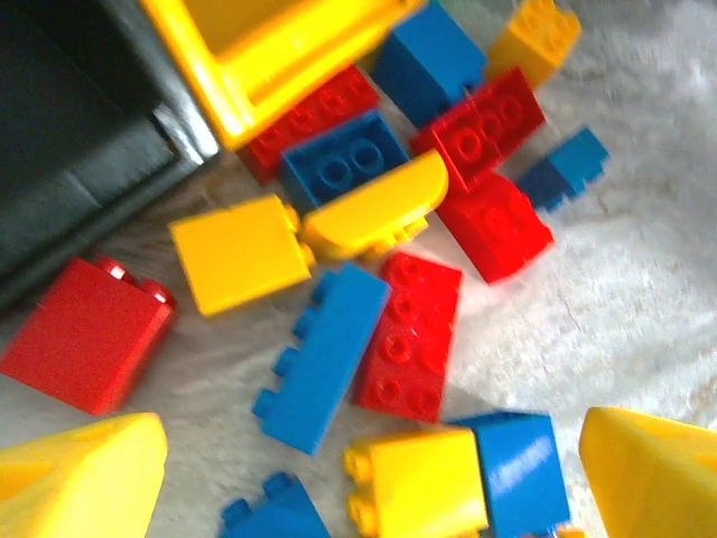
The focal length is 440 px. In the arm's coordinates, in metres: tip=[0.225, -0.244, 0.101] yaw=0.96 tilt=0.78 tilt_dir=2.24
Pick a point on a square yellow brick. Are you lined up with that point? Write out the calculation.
Square yellow brick: at (419, 488)
Where the gripper would land if lowered straight down: (324, 423)
Error right in the image: about 0.033 m
Error up in the image: about -0.022 m
Image right, in the arm's axes = (cos(yaw), sin(yaw)) = (cos(0.96), sin(0.96)) = (0.574, 0.819)
Image up, in the arm's axes = (-sin(yaw), cos(yaw)) = (-0.819, 0.574)
Move = error right * image right + error up * image up = 0.033 * (0.574, 0.819) + (-0.022) * (-0.819, 0.574) = (0.037, 0.014) m
Target = tip + move = (0.225, -0.244) + (0.037, 0.014) = (0.262, -0.230) m
Length of the move = sqrt(0.037^2 + 0.014^2) = 0.040 m
Lined up (within 0.02 m)? 0.040 >= 0.02, so no
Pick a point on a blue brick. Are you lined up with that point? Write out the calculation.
Blue brick: at (334, 331)
Where the gripper would land if lowered straight down: (324, 423)
Error right in the image: about 0.002 m
Error up in the image: about 0.030 m
Image right, in the arm's axes = (cos(yaw), sin(yaw)) = (cos(0.96), sin(0.96)) = (0.574, 0.819)
Image up, in the arm's axes = (-sin(yaw), cos(yaw)) = (-0.819, 0.574)
Move = error right * image right + error up * image up = 0.002 * (0.574, 0.819) + 0.030 * (-0.819, 0.574) = (-0.023, 0.019) m
Target = tip + move = (0.225, -0.244) + (-0.023, 0.019) = (0.202, -0.225) m
Length of the move = sqrt((-0.023)^2 + 0.019^2) = 0.030 m
Lined up (within 0.02 m)? 0.030 >= 0.02, so no
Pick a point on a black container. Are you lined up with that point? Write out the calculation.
Black container: at (108, 77)
Where the gripper would land if lowered straight down: (324, 423)
Error right in the image: about -0.083 m
Error up in the image: about 0.121 m
Image right, in the arm's axes = (cos(yaw), sin(yaw)) = (cos(0.96), sin(0.96)) = (0.574, 0.819)
Image up, in the arm's axes = (-sin(yaw), cos(yaw)) = (-0.819, 0.574)
Move = error right * image right + error up * image up = -0.083 * (0.574, 0.819) + 0.121 * (-0.819, 0.574) = (-0.147, 0.001) m
Target = tip + move = (0.225, -0.244) + (-0.147, 0.001) = (0.078, -0.243) m
Length of the move = sqrt((-0.147)^2 + 0.001^2) = 0.147 m
Lined up (within 0.02 m)? 0.147 >= 0.02, so no
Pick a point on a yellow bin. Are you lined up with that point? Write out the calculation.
Yellow bin: at (252, 56)
Where the gripper would land if lowered straight down: (324, 423)
Error right in the image: about -0.032 m
Error up in the image: about 0.123 m
Image right, in the arm's axes = (cos(yaw), sin(yaw)) = (cos(0.96), sin(0.96)) = (0.574, 0.819)
Image up, in the arm's axes = (-sin(yaw), cos(yaw)) = (-0.819, 0.574)
Move = error right * image right + error up * image up = -0.032 * (0.574, 0.819) + 0.123 * (-0.819, 0.574) = (-0.119, 0.044) m
Target = tip + move = (0.225, -0.244) + (-0.119, 0.044) = (0.106, -0.200) m
Length of the move = sqrt((-0.119)^2 + 0.044^2) = 0.127 m
Lined up (within 0.02 m)? 0.127 >= 0.02, so no
